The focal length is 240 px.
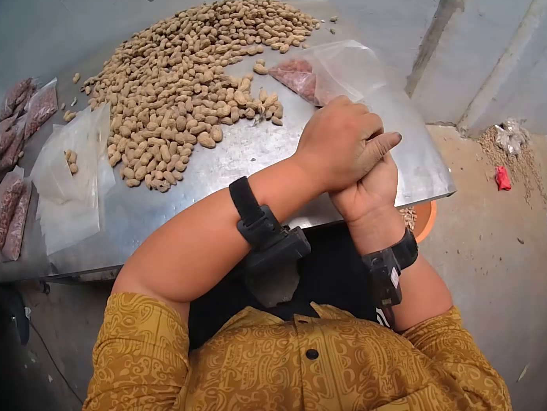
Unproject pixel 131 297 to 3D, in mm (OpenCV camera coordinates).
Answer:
(-130, 82, 178)

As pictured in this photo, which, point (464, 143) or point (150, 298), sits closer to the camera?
point (150, 298)

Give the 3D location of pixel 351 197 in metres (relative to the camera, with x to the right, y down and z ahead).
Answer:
(0.085, -0.009, 0.252)

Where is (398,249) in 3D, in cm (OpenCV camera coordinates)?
(13.8, 4.8, 23.6)

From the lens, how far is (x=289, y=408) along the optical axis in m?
0.141

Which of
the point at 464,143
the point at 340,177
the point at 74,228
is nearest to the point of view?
the point at 340,177

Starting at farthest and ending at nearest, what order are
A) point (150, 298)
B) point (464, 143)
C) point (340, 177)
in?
point (464, 143) → point (340, 177) → point (150, 298)

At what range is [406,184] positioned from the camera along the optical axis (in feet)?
1.181

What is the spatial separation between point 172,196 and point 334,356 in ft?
1.036

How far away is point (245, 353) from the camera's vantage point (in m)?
0.205

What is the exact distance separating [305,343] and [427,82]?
1497mm

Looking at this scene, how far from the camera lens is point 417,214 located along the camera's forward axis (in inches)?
42.62

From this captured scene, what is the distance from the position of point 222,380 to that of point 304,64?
524mm

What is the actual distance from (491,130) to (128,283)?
2.753m

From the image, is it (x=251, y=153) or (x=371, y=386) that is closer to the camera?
(x=371, y=386)

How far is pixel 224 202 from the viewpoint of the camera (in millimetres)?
228

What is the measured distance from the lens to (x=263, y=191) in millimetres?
227

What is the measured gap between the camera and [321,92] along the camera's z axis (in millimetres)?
373

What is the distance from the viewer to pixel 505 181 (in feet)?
4.364

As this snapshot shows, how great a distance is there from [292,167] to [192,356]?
231 millimetres

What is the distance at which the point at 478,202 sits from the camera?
4.204 ft

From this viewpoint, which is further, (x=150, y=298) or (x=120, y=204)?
(x=120, y=204)

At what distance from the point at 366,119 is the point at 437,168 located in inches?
10.36
